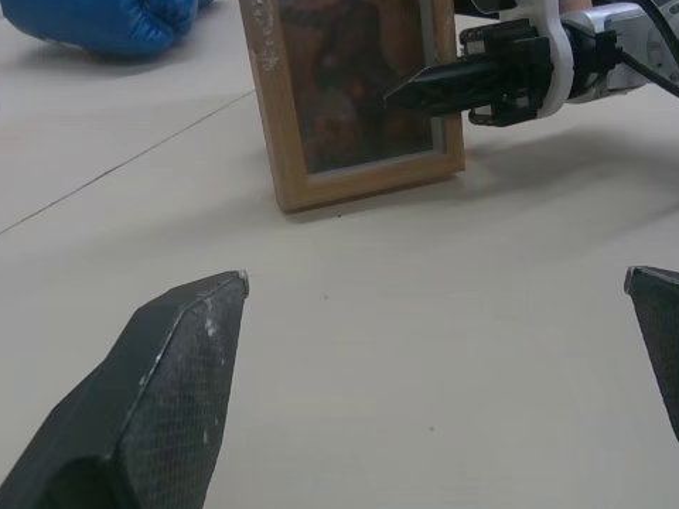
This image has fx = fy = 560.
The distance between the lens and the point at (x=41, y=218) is 34.7 cm.
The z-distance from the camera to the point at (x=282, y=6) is 30.0 cm.
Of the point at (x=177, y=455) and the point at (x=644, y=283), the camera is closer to the point at (x=177, y=455).
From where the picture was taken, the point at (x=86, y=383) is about 6.6 cm away.
